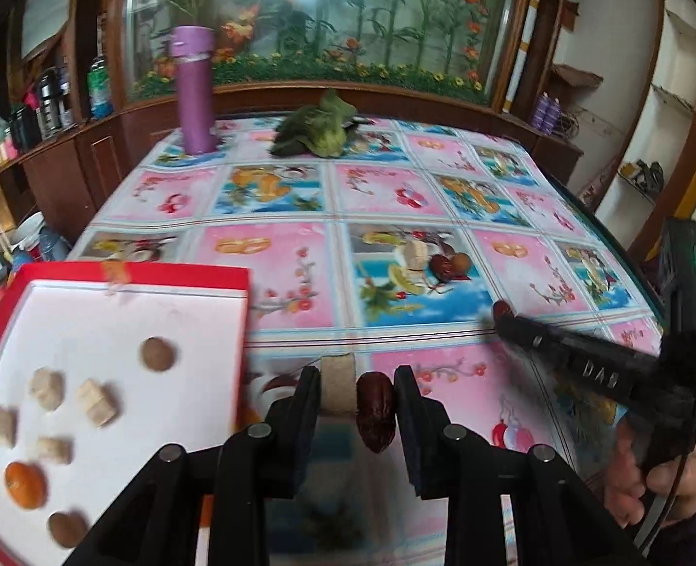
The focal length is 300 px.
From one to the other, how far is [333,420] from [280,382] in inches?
1.61

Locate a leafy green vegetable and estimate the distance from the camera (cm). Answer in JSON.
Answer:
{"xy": [321, 130], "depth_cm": 37.4}

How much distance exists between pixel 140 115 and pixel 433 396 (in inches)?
56.64

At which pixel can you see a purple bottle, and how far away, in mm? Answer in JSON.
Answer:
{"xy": [194, 91], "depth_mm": 338}

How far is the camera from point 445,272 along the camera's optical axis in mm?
252

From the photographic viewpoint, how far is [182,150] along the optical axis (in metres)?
0.416

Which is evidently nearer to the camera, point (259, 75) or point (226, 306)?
point (226, 306)

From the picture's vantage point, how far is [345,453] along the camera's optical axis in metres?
0.149

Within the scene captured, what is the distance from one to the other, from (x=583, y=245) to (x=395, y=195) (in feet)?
1.010

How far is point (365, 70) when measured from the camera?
106.1 centimetres

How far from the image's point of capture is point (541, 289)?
0.269m

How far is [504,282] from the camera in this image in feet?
0.881

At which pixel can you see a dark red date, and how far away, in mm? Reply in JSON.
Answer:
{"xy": [376, 417], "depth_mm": 99}

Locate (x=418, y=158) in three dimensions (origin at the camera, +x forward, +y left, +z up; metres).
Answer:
(0.460, -0.115, 0.208)

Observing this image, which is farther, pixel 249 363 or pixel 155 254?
pixel 155 254

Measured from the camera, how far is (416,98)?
1098 mm

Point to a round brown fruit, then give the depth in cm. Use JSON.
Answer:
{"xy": [459, 264], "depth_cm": 25.4}

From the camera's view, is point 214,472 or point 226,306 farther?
point 226,306

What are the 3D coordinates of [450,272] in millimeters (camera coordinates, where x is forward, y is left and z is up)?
(252, -90, 10)

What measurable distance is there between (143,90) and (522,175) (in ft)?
4.728

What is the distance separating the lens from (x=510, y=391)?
18.5 cm

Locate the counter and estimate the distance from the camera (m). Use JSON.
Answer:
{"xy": [280, 271], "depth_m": 0.245}

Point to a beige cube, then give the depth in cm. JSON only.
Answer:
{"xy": [338, 387], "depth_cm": 10.2}
